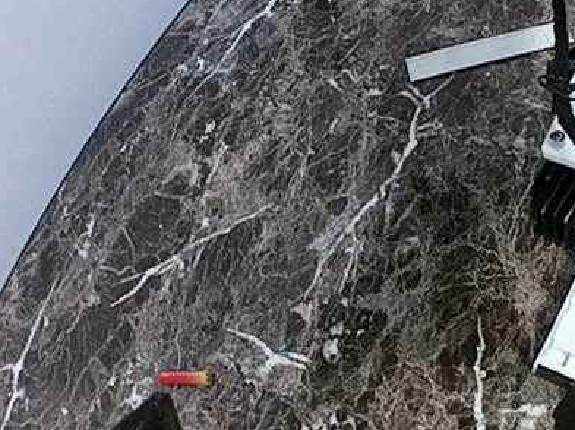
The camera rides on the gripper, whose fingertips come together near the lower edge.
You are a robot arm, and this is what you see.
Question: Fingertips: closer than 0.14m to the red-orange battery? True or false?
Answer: false

